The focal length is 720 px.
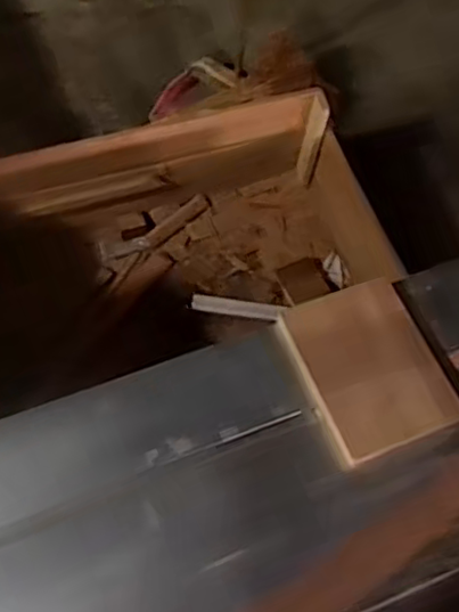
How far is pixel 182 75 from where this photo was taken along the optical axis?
2.138 meters

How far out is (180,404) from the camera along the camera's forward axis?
75.1 cm

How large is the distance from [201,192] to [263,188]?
15.8 centimetres

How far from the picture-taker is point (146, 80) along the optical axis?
215.7 centimetres

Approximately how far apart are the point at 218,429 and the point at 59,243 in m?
1.040

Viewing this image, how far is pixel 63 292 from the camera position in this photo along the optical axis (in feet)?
5.599

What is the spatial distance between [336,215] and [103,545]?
1.218m

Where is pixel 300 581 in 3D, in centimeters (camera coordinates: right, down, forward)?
(7.2, 28.2, 73.7)

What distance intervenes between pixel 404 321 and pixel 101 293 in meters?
1.032

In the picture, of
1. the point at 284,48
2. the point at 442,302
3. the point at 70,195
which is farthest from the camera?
the point at 284,48

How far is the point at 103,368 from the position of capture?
1.746 meters

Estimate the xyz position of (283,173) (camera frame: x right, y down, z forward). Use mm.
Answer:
(133, -328, 1790)

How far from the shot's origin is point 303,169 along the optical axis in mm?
1785

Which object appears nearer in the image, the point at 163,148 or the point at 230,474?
the point at 230,474

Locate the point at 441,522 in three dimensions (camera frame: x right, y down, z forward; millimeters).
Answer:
(209, 213, 716)

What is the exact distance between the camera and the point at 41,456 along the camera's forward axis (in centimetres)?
72.2

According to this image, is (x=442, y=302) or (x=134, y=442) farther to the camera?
(x=442, y=302)

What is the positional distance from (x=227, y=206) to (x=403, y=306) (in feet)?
3.399

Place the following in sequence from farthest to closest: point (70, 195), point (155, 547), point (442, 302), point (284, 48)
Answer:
point (284, 48) → point (70, 195) → point (442, 302) → point (155, 547)

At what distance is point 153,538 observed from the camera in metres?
0.725

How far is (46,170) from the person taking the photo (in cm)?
164.6

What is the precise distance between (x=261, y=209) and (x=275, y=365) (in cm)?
107.6

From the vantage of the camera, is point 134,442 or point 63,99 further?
point 63,99
